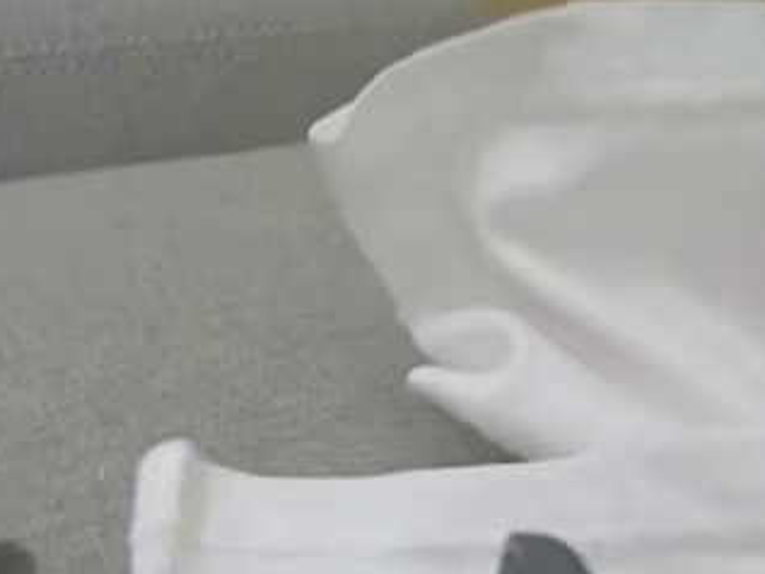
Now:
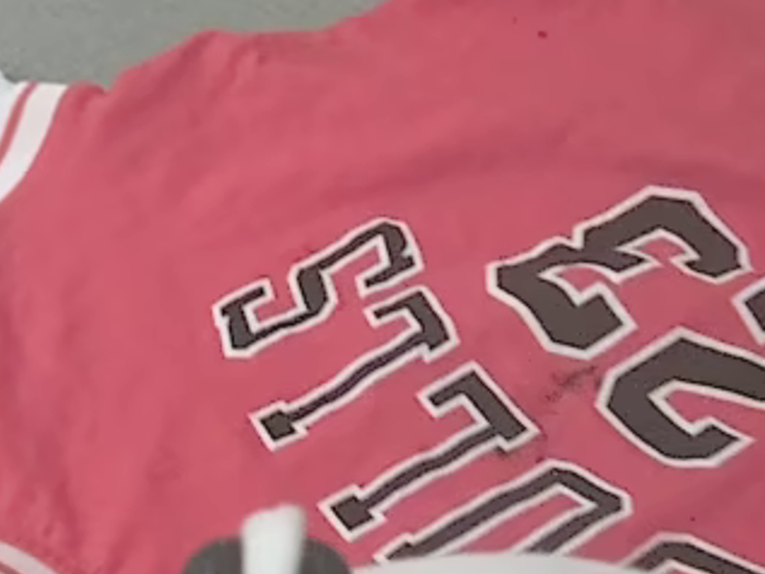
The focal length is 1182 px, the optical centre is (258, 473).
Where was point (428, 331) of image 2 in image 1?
out of view
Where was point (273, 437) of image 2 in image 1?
out of view
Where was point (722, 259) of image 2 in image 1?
out of view
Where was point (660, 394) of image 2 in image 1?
out of view
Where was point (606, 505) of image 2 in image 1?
out of view
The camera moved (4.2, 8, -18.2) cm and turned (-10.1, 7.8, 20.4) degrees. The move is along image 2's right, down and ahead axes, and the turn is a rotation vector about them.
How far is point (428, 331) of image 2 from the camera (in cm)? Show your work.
Same point in image 1: out of view, so can't triangulate
Depth ≈ 31.7 cm
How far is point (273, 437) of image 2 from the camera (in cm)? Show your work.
Same point in image 1: out of view, so can't triangulate
Depth ≈ 30.1 cm
